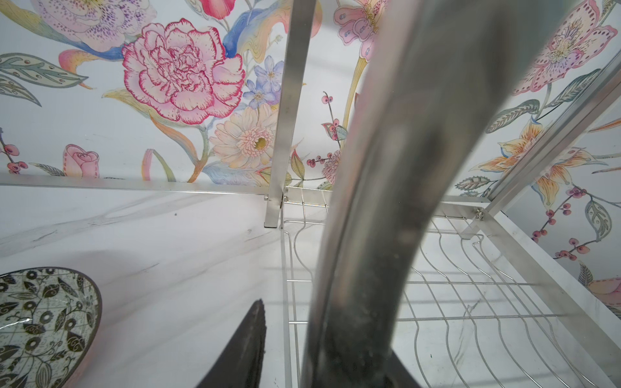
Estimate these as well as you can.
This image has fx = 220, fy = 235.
lateral correction for the dish rack seen at <479, 333> ... right
lateral correction for the bowl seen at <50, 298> ... left
